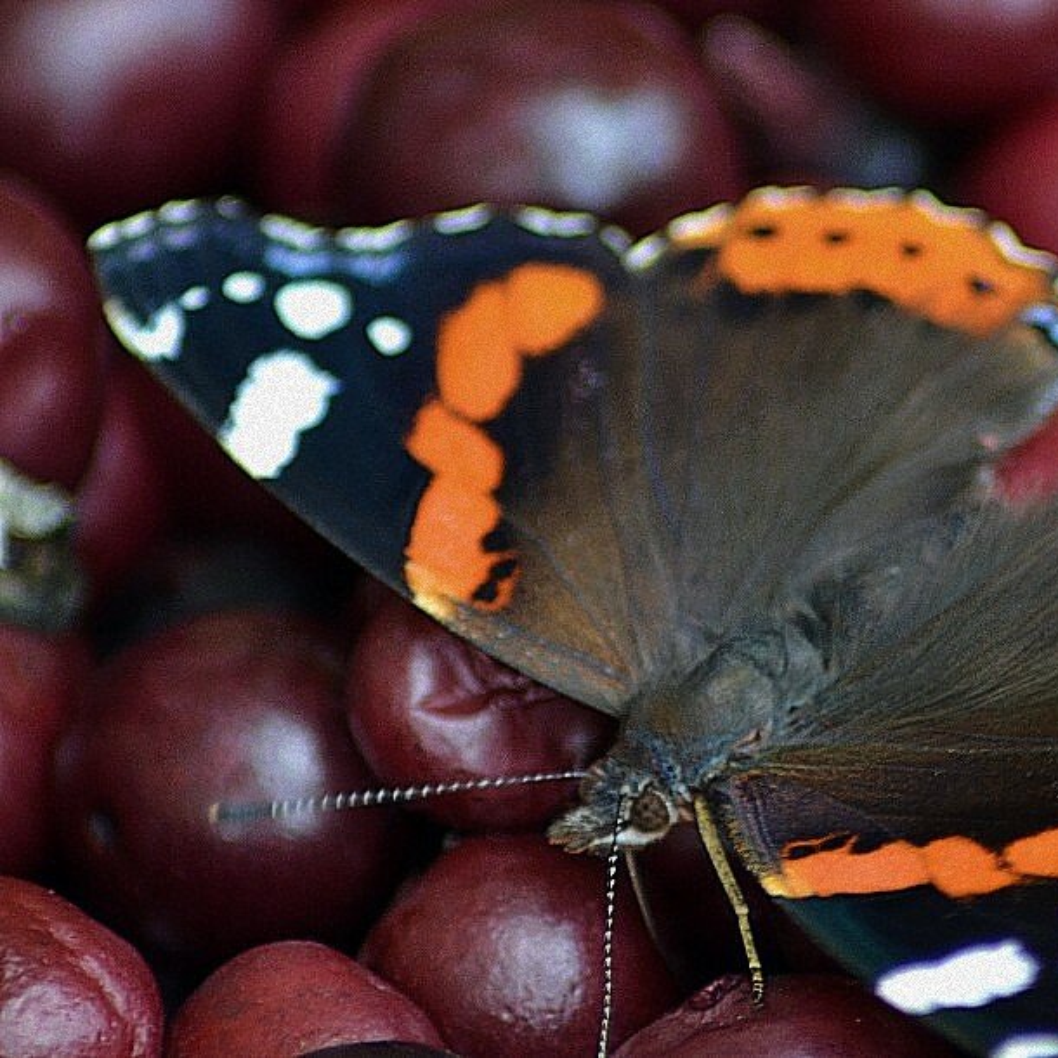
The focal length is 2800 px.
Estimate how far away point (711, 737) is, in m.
0.112
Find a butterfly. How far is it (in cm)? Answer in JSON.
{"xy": [802, 562], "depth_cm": 12.2}
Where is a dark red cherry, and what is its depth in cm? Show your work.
Location: (203, 760)
Edge pixels: (176, 625), (259, 940)
Apparent size = √((259 - 176)² + (940 - 625)²) = 326 px
True size ≈ 1.4 cm
Depth = focal length × true size / apparent size = 2800 × 1.4 / 326 = 12.0 cm
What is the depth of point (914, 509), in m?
0.123
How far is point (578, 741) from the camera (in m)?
0.118
